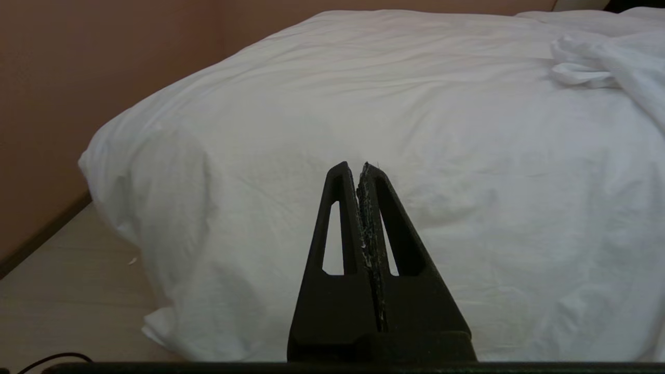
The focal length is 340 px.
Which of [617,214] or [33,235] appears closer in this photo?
[617,214]

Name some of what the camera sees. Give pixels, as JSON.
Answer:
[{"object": "thin black cable", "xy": [66, 355]}]

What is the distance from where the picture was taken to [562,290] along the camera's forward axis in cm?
48.7

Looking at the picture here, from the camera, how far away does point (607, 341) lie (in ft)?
1.608

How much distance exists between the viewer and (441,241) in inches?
18.41

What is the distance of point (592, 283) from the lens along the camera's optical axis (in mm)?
496

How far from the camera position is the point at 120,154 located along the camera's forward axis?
56.6 cm

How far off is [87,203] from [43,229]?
18.7cm

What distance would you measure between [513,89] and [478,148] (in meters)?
0.202

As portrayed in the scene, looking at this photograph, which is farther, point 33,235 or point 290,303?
point 33,235

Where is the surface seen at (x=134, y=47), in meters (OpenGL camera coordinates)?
(-0.915, 0.649, -1.531)

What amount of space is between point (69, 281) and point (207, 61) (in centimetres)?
175.4

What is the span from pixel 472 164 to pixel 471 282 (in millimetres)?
164

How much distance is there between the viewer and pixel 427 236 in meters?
0.467

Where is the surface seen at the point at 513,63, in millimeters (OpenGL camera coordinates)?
(413, 291, -779)

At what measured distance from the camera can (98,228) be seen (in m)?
1.163

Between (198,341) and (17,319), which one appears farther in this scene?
(17,319)

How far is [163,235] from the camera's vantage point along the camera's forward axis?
1.728 feet
